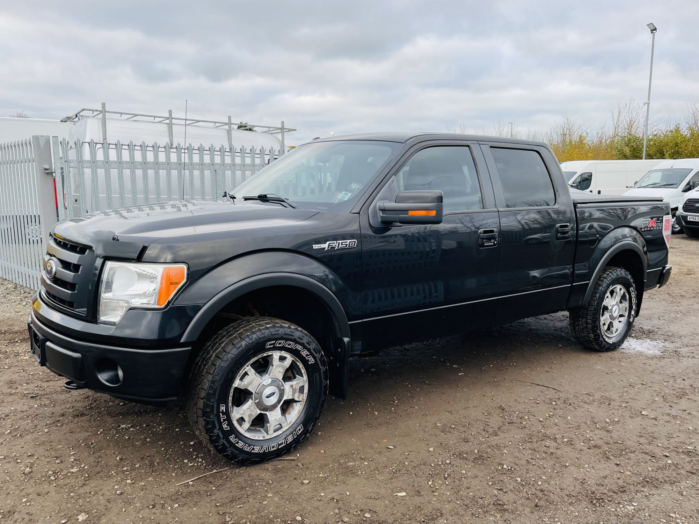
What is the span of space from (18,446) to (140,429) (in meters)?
0.68

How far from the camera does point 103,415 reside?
12.2 ft

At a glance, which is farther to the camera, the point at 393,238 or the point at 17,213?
the point at 17,213

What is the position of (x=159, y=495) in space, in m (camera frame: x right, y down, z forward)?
(-0.96, 1.19, 2.81)

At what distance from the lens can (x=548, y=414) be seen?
3.85 metres

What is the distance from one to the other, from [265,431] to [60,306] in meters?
1.32

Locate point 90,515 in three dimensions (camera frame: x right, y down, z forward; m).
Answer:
(-1.23, 1.21, 2.63)

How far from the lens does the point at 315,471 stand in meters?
3.08

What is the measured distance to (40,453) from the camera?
3193mm

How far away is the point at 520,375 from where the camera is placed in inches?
182

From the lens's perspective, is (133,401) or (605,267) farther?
(605,267)

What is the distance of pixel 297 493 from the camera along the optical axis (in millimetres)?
2855

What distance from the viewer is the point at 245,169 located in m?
8.98

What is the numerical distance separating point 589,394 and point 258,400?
103 inches

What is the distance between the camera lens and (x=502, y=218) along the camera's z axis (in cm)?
411

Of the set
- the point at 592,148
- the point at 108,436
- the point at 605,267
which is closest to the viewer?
the point at 108,436

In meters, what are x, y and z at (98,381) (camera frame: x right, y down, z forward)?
(-1.28, 0.61, 2.81)

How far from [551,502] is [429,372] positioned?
1926 mm

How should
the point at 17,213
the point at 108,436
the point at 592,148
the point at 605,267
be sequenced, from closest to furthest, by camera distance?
the point at 108,436, the point at 605,267, the point at 17,213, the point at 592,148

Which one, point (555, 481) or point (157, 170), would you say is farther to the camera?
point (157, 170)

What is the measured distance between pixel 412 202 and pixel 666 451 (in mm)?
2149

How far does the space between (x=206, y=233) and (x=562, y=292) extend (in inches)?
122

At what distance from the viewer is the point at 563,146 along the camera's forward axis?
35812 millimetres
